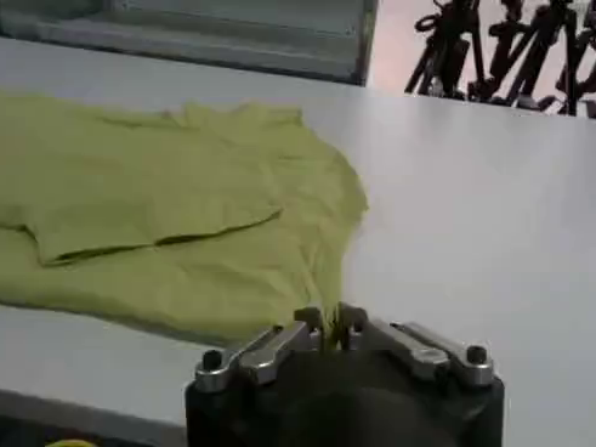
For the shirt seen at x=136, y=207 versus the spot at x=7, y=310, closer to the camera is the spot at x=7, y=310.
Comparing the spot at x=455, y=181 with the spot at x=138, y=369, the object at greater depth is the spot at x=455, y=181.
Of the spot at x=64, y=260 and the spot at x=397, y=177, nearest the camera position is the spot at x=64, y=260.
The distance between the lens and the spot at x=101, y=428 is 19.5 centimeters.
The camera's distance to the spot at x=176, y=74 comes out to 63.3 centimeters.
